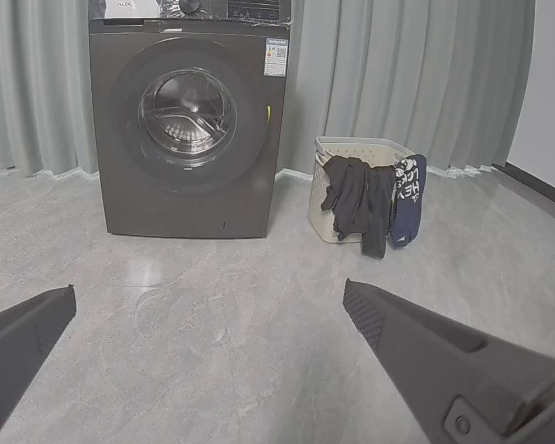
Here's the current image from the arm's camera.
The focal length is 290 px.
Q1. what's the real distance the spot at pixel [192, 330] to the spot at pixel [393, 122]
A1. approx 153.1 centimetres

Q2. How far does the camera sit from the spot at pixel [316, 250]?
A2. The depth is 110.6 centimetres.

Q3. Estimate how far the spot at pixel [290, 49] lies from the machine at pixel [187, 110] in the physical scene.
A3. ~71.1 centimetres

Q4. which one is more distant the spot at pixel [290, 49] or the machine at pixel [187, 110]
A4. That would be the spot at pixel [290, 49].

Q5. Need depth of the spot at pixel [393, 122] from the camera.
A5. The depth is 162.8 centimetres.

